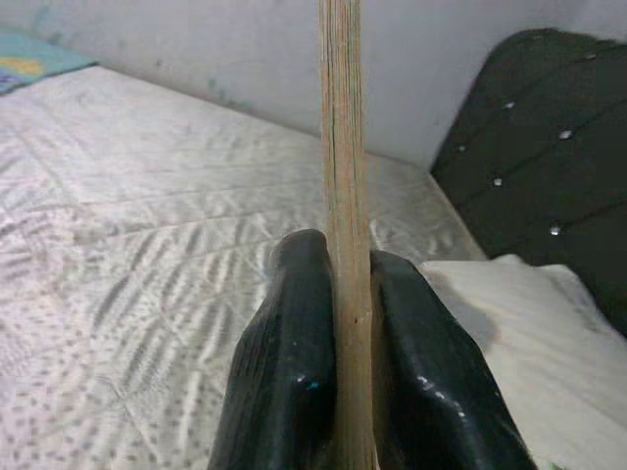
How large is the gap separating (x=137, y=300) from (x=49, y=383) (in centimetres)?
15.2

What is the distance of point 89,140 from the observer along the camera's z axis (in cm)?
88.2

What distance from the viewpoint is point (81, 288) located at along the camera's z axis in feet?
1.791

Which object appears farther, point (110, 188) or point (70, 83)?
point (70, 83)

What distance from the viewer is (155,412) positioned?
0.439 meters

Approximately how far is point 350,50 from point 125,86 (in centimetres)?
135.4

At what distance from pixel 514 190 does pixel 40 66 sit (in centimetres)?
133.5

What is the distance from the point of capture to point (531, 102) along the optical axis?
103.2 cm

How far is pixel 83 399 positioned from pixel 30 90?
0.904m

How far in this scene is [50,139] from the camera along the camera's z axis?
0.834 metres

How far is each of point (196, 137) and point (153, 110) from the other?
17.9 centimetres

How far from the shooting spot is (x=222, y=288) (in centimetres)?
63.7

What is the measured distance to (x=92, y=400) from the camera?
42.7 centimetres

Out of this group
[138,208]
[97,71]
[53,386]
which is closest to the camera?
[53,386]

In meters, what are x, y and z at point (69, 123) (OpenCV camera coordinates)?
(-0.575, -0.251, 0.914)

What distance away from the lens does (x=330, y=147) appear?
84 millimetres

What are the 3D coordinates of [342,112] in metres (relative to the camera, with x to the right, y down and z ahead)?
(0.005, -0.025, 0.084)

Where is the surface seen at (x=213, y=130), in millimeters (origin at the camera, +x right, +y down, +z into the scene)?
(-308, -298, 1162)

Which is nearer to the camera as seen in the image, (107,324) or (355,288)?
(355,288)

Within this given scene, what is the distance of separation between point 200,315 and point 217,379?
108 mm

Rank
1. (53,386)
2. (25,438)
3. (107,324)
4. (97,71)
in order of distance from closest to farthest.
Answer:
(25,438), (53,386), (107,324), (97,71)

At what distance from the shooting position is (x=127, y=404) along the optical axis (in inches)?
17.18

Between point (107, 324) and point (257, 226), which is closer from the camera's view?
point (107, 324)
